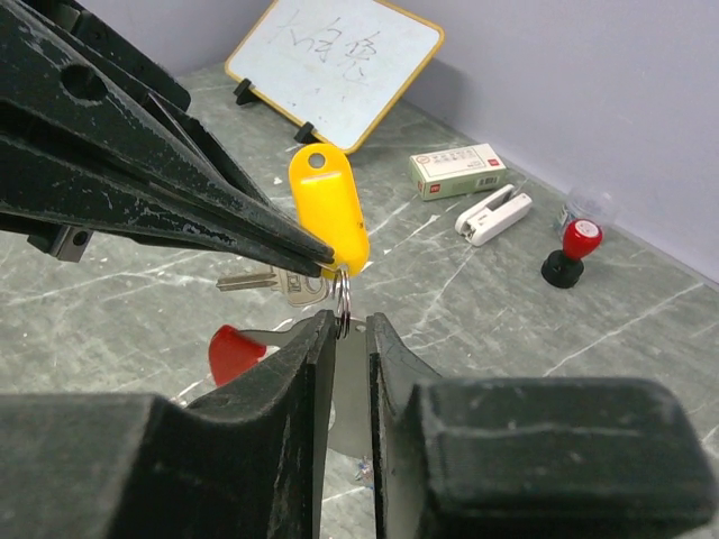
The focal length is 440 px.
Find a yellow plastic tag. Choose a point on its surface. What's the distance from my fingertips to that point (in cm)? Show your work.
Where the fingertips would meet: pixel (358, 316), depth ≈ 14.9 cm
Yellow plastic tag: pixel (320, 171), depth ≈ 15.2 cm
Forward = object depth - fingertip depth = 15.2 - 14.9 = 0.3 cm
Right of the fingertips ≈ -1.3 cm
Down from the fingertips ≈ -5.0 cm
Straight-line distance = sqrt(forward^2 + right^2 + down^2) = sqrt(0.3^2 + (-1.3)^2 + (-5.0)^2) = 5.2 cm
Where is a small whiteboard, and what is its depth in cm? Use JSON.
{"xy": [330, 62], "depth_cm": 62.5}
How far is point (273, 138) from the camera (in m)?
0.633
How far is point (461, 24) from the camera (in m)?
0.604
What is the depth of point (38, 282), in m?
0.450
